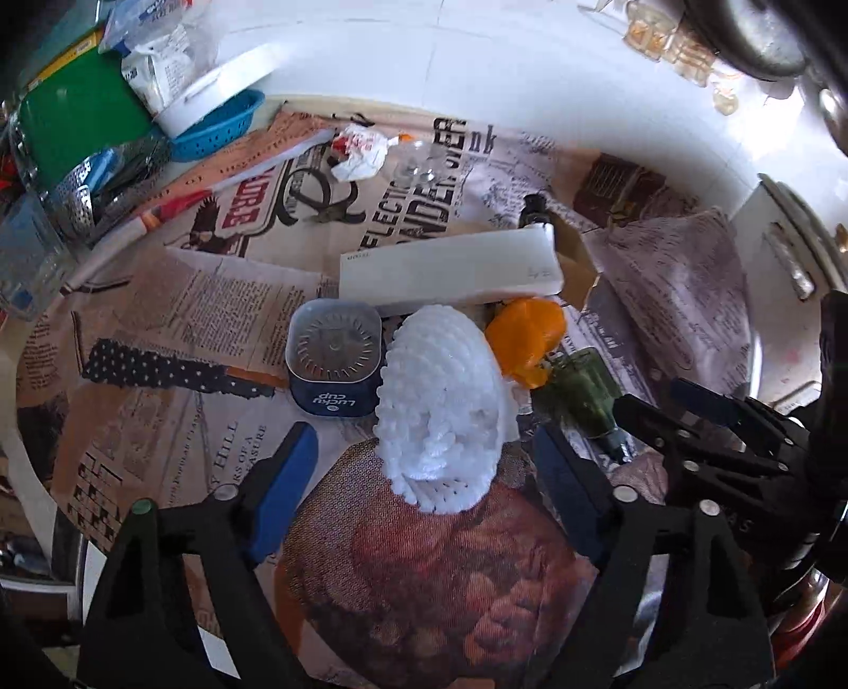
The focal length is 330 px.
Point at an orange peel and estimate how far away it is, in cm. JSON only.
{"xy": [525, 334], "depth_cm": 19.0}
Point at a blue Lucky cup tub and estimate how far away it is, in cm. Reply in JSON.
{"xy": [334, 363], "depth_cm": 16.7}
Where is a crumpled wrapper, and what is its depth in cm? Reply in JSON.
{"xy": [358, 151], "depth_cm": 28.1}
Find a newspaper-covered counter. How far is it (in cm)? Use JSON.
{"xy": [175, 297], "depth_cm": 20.9}
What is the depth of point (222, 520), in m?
0.062
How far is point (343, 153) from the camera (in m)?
0.288
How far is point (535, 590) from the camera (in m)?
0.149
